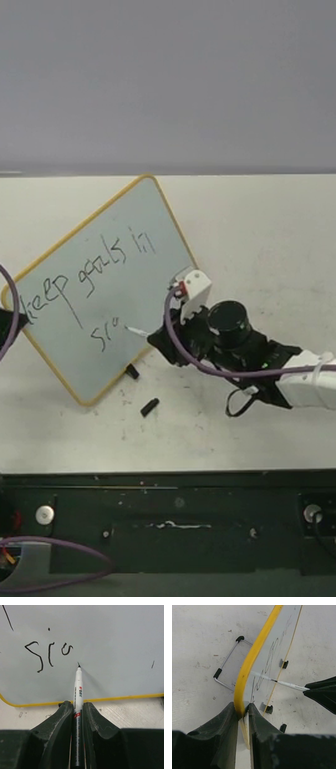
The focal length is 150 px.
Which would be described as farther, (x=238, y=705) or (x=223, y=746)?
(x=238, y=705)

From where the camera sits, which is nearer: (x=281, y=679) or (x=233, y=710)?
(x=233, y=710)

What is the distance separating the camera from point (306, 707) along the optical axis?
1.568 feet

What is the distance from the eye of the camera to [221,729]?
3.14 inches

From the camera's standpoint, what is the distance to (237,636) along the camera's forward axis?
16.56 inches

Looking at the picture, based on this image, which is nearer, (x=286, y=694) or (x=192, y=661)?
(x=192, y=661)

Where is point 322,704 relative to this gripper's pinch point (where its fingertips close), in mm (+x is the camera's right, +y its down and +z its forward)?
(158, 17, 171)

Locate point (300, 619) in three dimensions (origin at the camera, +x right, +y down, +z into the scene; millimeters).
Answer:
(184, -266, 593)

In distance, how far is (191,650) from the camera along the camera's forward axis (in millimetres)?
344

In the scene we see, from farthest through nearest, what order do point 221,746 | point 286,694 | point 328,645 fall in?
point 328,645, point 286,694, point 221,746

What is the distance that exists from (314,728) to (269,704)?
17.8 cm

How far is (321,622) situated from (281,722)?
1.666ft

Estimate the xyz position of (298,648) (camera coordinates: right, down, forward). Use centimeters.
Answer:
(15.8, -13.6, 53.7)

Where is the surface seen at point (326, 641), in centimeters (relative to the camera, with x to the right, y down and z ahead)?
(30.8, -19.1, 64.1)

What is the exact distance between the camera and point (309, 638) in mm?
585

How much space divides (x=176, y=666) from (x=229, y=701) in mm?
142

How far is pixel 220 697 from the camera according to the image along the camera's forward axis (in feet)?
1.143

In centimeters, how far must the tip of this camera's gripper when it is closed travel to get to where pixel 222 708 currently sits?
20.7

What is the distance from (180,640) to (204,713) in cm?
17.9

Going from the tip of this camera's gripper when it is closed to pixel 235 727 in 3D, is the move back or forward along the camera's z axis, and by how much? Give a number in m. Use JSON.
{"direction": "back", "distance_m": 0.027}

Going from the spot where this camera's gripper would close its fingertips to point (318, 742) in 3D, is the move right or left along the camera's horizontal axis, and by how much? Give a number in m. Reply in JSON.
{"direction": "right", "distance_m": 0.026}

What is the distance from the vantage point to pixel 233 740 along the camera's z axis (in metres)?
0.112

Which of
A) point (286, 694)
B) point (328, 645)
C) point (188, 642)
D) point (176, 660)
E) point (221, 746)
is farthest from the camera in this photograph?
point (328, 645)

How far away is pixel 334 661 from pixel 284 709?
0.357m

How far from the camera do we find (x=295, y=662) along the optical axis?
51.0 centimetres

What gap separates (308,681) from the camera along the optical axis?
0.516 metres

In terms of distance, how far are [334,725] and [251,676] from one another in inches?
20.50
